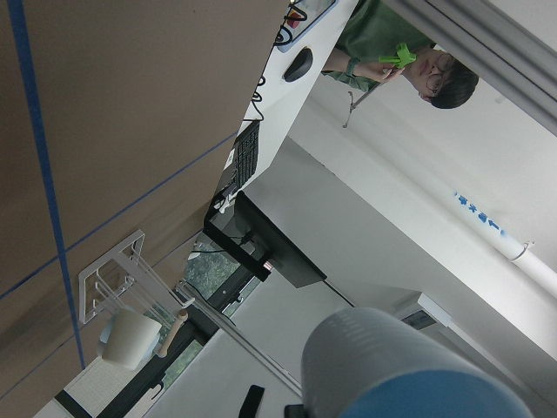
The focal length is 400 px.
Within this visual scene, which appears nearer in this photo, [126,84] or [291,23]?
[126,84]

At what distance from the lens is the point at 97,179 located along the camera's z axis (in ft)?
1.64

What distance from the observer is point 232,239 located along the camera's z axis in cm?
126.2

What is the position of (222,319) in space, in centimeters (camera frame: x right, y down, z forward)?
(-19.3, 36.8, 138.3)

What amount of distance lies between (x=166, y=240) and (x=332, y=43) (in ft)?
2.73

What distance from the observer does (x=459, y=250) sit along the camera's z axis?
2.44m

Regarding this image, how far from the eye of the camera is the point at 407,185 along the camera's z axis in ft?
8.42

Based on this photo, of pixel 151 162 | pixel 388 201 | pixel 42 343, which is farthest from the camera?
pixel 388 201

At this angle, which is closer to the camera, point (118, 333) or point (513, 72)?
point (513, 72)

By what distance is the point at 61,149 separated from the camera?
401 mm

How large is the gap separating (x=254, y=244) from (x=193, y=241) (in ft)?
0.73

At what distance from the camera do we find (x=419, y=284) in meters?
2.56

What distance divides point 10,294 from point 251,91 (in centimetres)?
47.8

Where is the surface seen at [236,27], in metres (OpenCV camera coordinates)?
(-0.054, -0.233, 0.513)

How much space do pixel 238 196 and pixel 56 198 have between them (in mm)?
610

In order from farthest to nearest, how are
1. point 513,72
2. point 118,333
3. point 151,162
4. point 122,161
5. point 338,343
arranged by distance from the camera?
point 118,333
point 151,162
point 122,161
point 513,72
point 338,343

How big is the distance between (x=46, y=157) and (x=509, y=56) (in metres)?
0.49

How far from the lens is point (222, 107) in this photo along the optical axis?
2.164 feet

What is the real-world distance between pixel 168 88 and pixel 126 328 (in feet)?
1.30

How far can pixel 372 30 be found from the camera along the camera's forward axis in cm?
141.1

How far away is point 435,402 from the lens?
0.665 feet

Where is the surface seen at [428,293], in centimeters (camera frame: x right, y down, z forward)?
(94.7, 51.7, 256.0)

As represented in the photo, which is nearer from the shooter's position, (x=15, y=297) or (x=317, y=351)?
(x=317, y=351)
